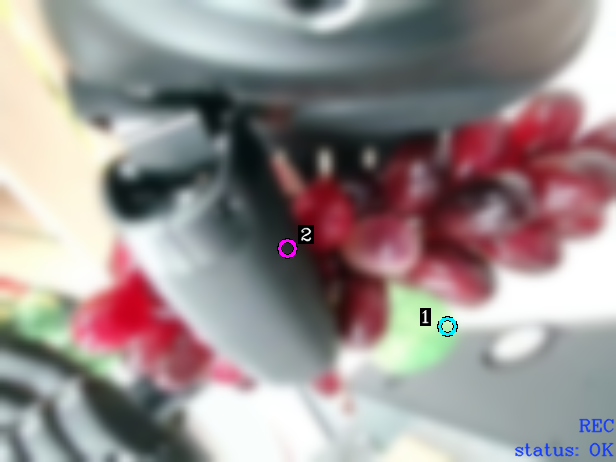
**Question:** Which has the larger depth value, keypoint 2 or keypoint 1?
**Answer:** keypoint 1

